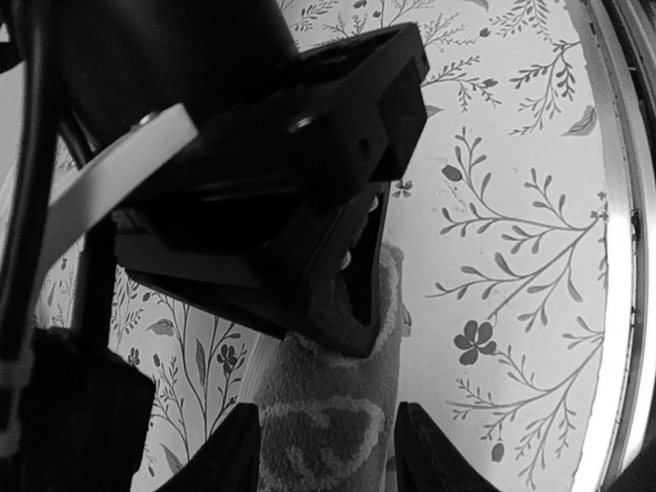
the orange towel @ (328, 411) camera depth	4.3 inches
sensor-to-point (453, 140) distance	6.5 inches
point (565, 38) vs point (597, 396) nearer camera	point (597, 396)
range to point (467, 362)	5.2 inches
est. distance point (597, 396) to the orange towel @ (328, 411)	4.3 inches
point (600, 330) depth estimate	4.3 inches
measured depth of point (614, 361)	4.0 inches
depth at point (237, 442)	2.8 inches
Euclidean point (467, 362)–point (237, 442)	3.9 inches
